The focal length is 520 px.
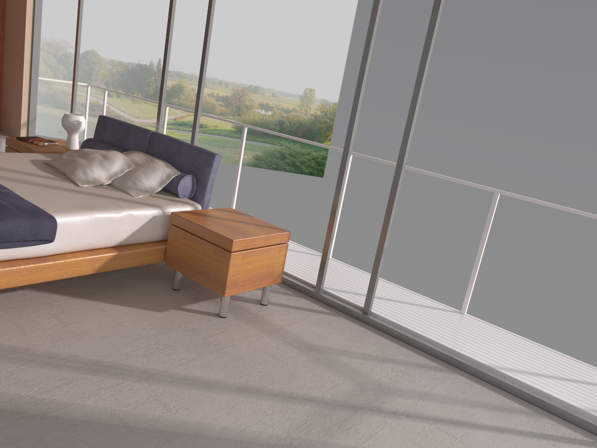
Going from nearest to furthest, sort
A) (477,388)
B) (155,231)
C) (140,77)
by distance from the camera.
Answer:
(477,388), (155,231), (140,77)

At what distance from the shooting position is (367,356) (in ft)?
10.7

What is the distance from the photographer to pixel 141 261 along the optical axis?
354cm

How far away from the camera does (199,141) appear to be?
23.7m

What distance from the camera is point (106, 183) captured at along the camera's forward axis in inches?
154

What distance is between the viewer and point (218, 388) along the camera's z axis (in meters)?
2.63

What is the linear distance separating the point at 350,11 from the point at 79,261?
22.8 metres

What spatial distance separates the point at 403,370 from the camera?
10.4 feet

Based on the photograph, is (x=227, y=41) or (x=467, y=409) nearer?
(x=467, y=409)

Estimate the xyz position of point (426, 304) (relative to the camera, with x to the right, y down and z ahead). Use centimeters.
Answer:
(102, 64, 414)

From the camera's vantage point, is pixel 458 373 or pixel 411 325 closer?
pixel 458 373

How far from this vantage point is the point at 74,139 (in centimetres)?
507

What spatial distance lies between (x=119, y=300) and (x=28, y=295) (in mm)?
539

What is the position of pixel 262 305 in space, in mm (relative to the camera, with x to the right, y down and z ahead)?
(-262, 586, 3722)

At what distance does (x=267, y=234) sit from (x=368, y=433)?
1443mm

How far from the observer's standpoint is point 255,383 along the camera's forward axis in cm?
274

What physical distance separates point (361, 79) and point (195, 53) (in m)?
20.7

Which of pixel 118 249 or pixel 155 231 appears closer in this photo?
pixel 118 249

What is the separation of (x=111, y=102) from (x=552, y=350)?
2220 centimetres

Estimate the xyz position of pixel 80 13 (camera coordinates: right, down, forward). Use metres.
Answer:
(-2.46, -2.38, 5.83)

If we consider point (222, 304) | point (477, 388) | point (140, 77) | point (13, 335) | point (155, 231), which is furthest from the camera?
point (140, 77)

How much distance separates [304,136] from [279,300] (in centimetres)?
2122

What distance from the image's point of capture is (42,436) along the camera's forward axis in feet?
6.86
